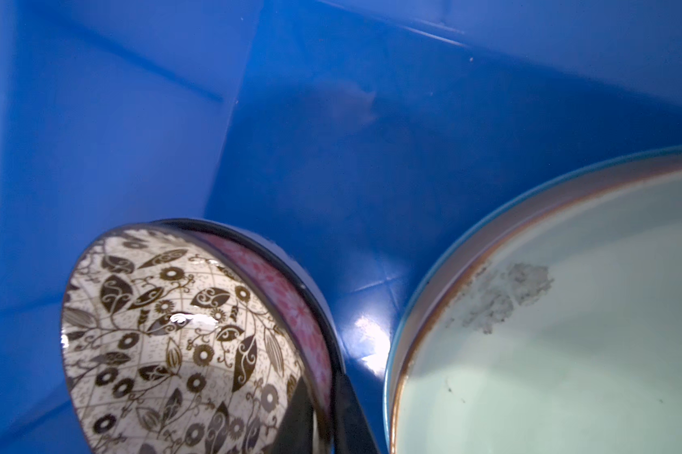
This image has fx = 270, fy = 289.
* **lateral move to align with the leaf-print bowl located at x=197, y=325:** 6.0 centimetres to the left
* **the leaf-print bowl located at x=197, y=325 forward offset from the gripper tips along the gripper's axis:** 4.1 centimetres
